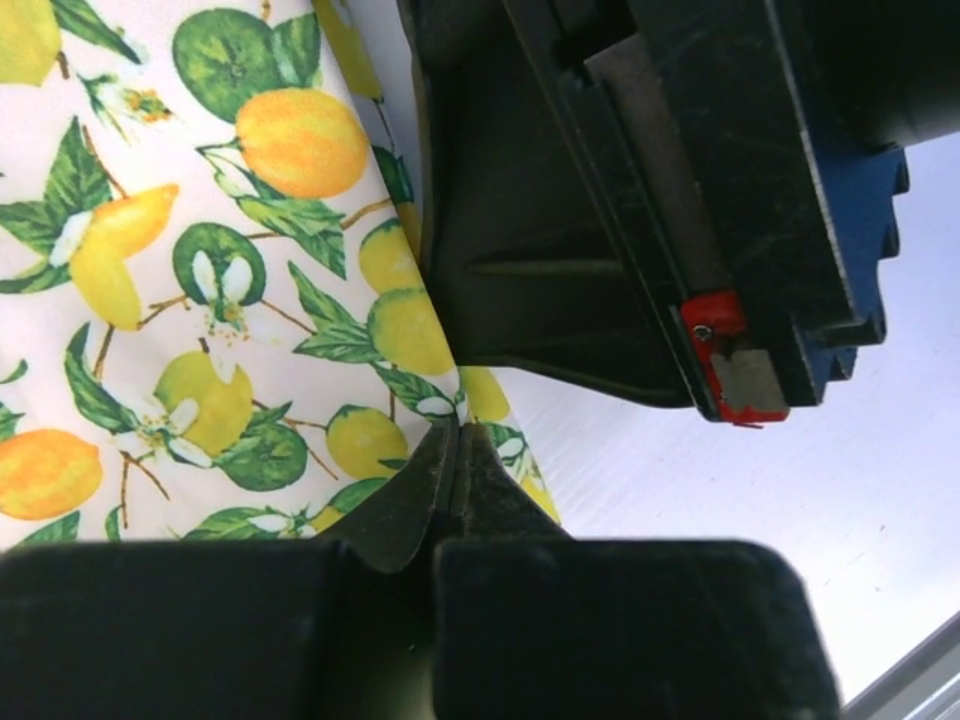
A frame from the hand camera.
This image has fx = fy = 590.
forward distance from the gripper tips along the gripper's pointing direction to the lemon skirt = 5 millimetres
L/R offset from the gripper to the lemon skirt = 54 millimetres to the left
